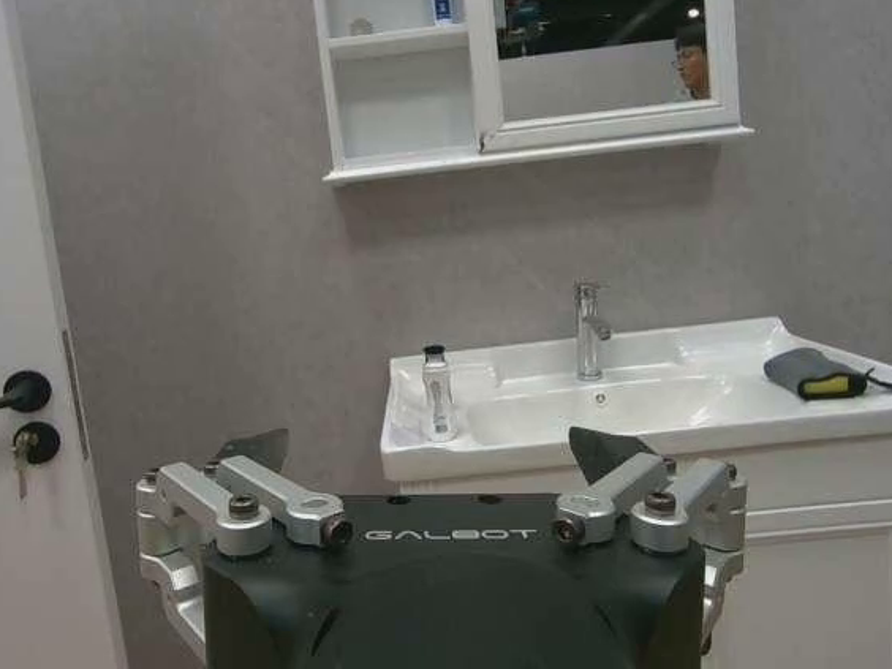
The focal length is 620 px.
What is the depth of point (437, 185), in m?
1.28
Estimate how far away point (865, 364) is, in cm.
100.2
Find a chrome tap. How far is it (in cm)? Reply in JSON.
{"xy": [589, 328], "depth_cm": 122.5}
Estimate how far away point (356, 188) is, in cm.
128.2
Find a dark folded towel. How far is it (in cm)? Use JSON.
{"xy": [815, 372], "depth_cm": 97.5}
